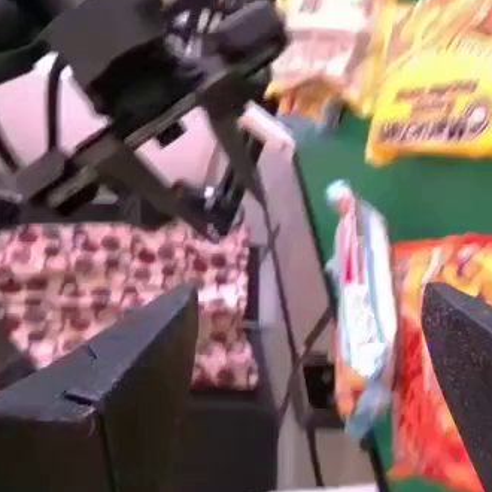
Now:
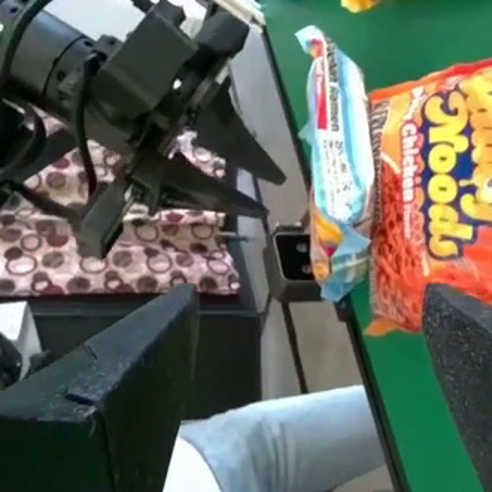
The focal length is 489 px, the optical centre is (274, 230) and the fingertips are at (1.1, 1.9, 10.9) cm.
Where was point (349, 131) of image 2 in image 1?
[374, 285]
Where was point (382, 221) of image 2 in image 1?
[404, 371]
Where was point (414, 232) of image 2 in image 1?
[433, 386]
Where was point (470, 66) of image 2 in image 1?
[482, 237]
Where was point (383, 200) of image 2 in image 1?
[405, 352]
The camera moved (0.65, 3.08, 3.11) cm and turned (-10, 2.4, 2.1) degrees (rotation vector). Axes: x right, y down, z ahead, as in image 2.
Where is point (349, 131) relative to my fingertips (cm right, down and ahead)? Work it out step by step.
Same point in image 1: (374, 285)
Lens distortion: small
Corrected for the turn = (374, 285) rotated by (10, -2.4, -2.1) degrees = (353, 196)
Disparity in y = 196 - 131 = 65 px
Pixels from centre = 196 - 230 = -34 px
Depth = (focal length * move down - pixels from centre * move ahead) / disparity = (489 * 3.08 - (-34) * 3.11) / 65 = (1506.12 - (-105.74)) / 65 = 1611.86 / 65 = 24.8 cm
Right of the camera = (x - centre x) * depth / focal length = (349 - 274) * 24.8 / 489 = 3.8 cm
Down from the camera = (y - centre y) * depth / focal length = (131 - 230) * 24.8 / 489 = -5.0 cm
From the fingertips = (right, down, depth) - fingertips = (3.8, -5.0, 24.8) - (1.1, 1.9, 10.9) = (2.7, -6.9, 13.9) cm
Between the fingers? no
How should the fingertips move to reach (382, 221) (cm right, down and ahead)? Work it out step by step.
Same point in image 1: (404, 371)
Lens distortion: small
Corrected for the turn = (404, 371) rotated by (10, -2.4, -2.1) degrees = (382, 277)
Disparity in y = 277 - 221 = 56 px
Pixels from centre = 277 - 230 = 47 px
Depth = (focal length * move down - pixels from centre * move ahead) / disparity = (489 * 3.08 - 47 * 3.11) / 56 = (1506.12 - 146.17) / 56 = 1359.95 / 56 = 24.3 cm
Right of the camera = (x - centre x) * depth / focal length = (382 - 274) * 24.3 / 489 = 5.4 cm
Down from the camera = (y - centre y) * depth / focal length = (221 - 230) * 24.3 / 489 = -0.4 cm
From the fingertips = (right, down, depth) - fingertips = (5.4, -0.4, 24.3) - (1.1, 1.9, 10.9) = (4.3, -2.3, 13.4) cm
Between the fingers? no
